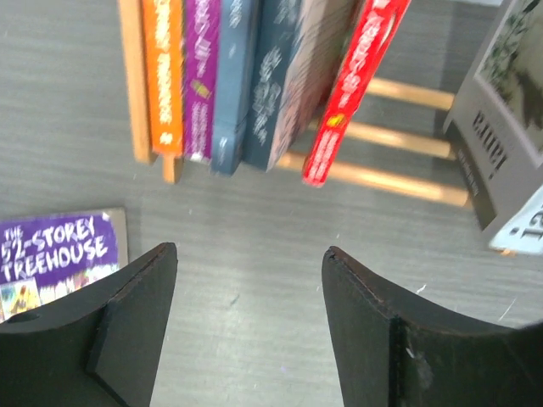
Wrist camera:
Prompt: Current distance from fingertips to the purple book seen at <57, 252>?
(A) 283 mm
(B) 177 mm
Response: A

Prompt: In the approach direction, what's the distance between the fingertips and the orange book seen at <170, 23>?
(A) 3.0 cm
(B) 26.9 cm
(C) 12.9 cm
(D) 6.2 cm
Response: C

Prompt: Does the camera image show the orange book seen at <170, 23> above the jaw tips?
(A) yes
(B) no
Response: A

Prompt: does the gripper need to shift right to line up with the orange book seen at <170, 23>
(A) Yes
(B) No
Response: B

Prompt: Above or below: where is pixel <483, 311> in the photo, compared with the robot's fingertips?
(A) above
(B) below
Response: B

